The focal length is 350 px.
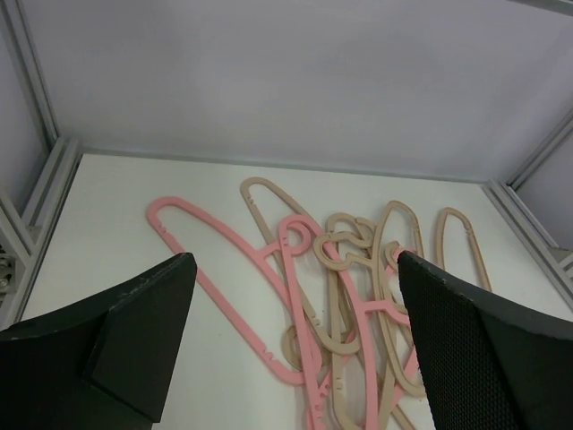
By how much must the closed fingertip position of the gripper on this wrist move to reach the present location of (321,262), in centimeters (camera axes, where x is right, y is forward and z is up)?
(5.4, 47.5, -6.3)

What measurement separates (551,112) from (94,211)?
3.496 feet

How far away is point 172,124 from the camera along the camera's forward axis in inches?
29.08

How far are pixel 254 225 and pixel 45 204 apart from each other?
1.193ft

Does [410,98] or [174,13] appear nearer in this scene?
[174,13]

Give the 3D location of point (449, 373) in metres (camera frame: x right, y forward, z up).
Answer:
(0.045, 0.099, -0.045)

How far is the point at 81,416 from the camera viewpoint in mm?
76

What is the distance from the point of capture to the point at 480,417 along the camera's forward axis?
82mm

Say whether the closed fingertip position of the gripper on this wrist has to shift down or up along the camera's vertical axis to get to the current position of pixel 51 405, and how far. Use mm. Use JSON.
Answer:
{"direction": "down", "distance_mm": 18}

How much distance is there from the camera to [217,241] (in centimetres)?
64.1

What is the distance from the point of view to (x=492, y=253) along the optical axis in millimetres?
786

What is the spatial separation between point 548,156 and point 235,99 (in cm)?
85.3

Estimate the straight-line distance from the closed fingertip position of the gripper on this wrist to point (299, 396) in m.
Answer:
0.41

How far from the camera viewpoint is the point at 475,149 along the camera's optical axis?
92.2cm

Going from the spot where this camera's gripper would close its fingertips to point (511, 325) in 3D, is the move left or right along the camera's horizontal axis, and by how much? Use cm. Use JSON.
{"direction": "right", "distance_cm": 4.6}

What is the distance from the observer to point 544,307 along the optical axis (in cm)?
70.7

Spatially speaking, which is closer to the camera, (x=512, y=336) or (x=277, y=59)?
(x=512, y=336)

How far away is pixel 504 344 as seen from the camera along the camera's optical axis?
0.237ft

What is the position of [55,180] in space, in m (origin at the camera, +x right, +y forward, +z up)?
(-0.430, 0.631, 0.064)

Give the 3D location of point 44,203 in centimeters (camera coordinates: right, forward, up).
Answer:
(-42.3, 59.3, 2.0)

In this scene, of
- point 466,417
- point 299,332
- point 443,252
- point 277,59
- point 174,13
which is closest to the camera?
point 466,417

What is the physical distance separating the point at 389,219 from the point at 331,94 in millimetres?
300

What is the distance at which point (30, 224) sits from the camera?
55.8 centimetres

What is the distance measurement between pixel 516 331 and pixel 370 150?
0.83m

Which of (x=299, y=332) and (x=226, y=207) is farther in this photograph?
(x=226, y=207)

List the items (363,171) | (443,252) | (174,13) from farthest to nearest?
(363,171) → (443,252) → (174,13)

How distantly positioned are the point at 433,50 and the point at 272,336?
2.076 feet
